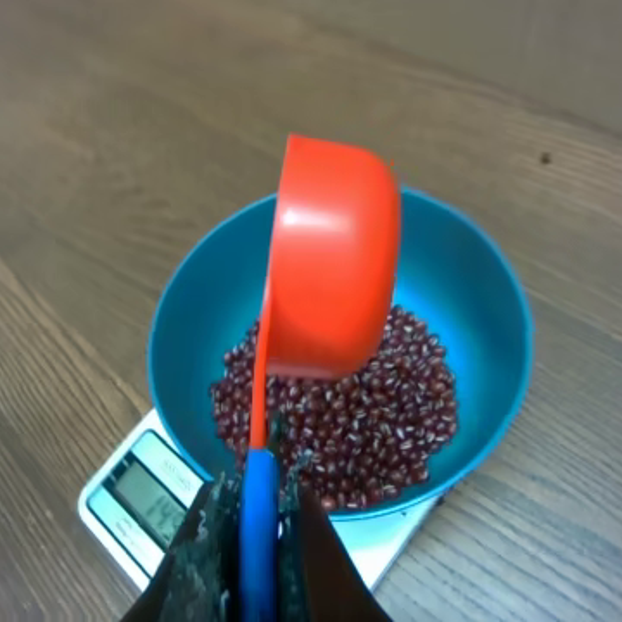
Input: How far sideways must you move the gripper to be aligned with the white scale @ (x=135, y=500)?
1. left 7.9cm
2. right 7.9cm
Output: 1
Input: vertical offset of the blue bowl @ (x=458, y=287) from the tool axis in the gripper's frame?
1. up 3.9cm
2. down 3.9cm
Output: 2
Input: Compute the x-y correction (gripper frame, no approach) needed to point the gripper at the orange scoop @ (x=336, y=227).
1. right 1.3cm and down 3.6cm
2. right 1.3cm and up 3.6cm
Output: 2
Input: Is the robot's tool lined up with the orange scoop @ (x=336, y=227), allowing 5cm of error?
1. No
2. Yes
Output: 2
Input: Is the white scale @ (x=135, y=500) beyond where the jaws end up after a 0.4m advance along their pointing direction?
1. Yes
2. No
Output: 2
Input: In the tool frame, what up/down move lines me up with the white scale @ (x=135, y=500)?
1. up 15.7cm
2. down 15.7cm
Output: 2
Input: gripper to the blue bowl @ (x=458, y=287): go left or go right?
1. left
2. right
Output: 2
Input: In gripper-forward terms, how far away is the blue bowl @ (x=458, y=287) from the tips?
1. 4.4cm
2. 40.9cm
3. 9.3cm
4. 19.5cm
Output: 4
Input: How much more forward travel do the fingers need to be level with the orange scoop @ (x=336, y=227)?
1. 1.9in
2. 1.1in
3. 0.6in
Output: 1
